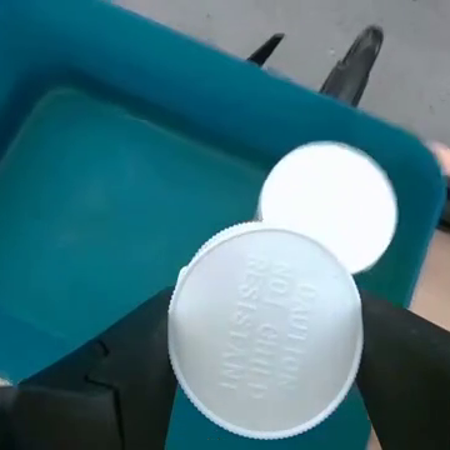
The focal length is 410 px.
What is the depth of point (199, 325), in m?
0.087
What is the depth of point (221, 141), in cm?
19.5
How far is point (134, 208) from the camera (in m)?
0.192
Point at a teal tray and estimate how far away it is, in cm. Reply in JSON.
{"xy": [61, 141], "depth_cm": 19.6}
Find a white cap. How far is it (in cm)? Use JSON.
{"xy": [329, 199], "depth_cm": 12.8}
